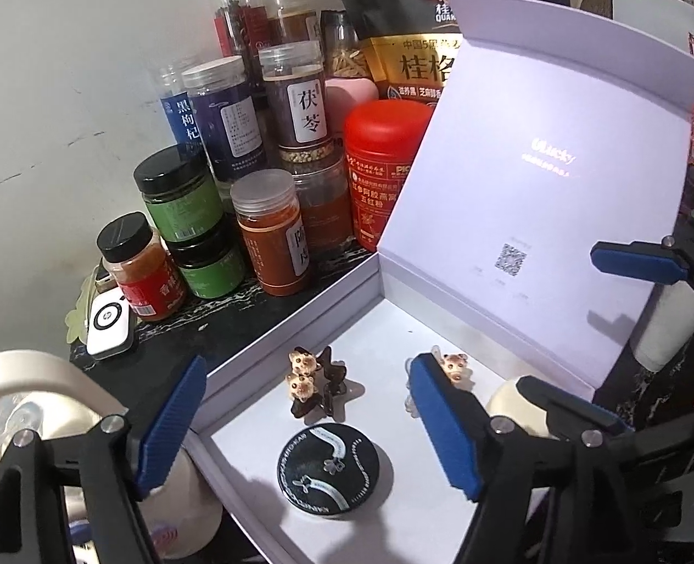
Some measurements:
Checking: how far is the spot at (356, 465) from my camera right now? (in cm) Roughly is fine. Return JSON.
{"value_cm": 20}

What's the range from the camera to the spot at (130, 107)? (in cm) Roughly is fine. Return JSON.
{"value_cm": 30}

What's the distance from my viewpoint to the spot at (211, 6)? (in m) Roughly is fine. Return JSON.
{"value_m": 0.26}

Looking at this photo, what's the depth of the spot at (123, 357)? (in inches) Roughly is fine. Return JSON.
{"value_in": 12}

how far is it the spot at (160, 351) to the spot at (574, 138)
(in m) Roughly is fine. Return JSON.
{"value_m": 0.42}

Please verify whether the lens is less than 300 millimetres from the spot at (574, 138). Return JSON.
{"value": true}

